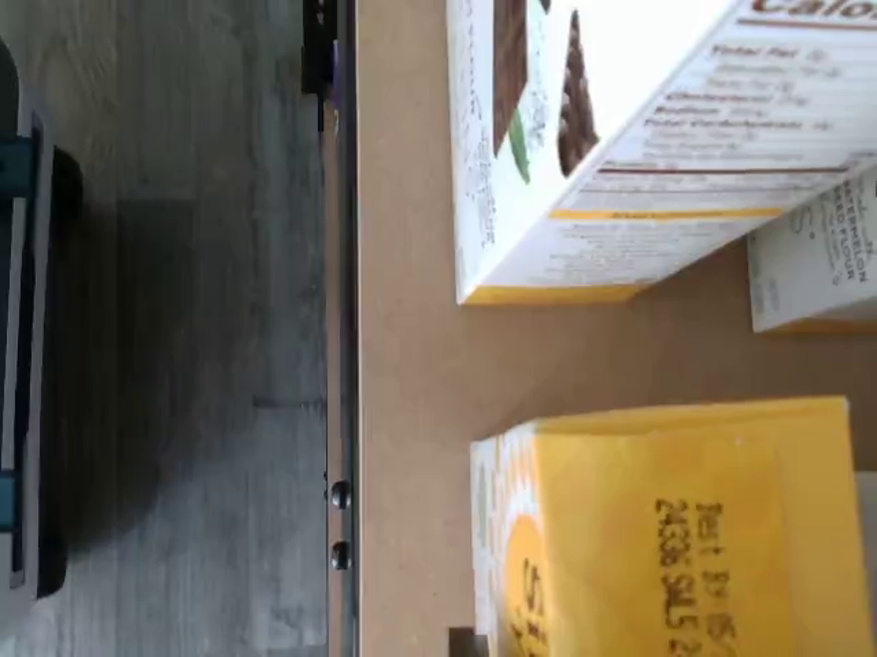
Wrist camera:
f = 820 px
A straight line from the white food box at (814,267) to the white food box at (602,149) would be 12.6 cm long.
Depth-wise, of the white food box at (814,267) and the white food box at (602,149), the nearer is the white food box at (602,149).
